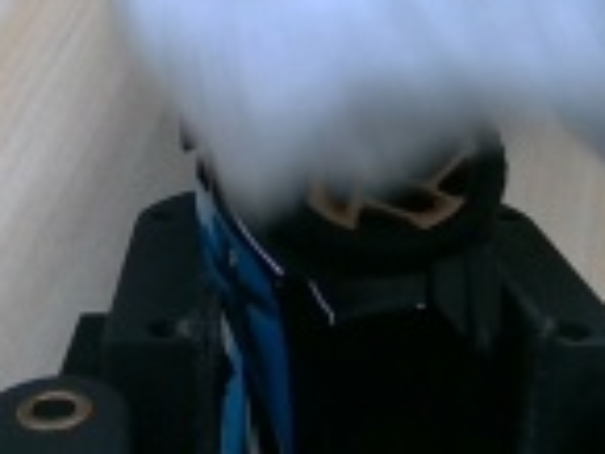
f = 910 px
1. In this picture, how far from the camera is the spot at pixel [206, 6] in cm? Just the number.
6.0
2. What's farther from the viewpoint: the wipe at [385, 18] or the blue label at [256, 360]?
blue label
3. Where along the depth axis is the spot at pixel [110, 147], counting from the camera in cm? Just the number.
16.3
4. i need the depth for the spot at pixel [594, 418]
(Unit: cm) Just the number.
7.5
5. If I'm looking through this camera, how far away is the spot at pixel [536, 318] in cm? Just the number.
7.6
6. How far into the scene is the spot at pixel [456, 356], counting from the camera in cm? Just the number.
8.0
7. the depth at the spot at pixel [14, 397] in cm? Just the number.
7.0
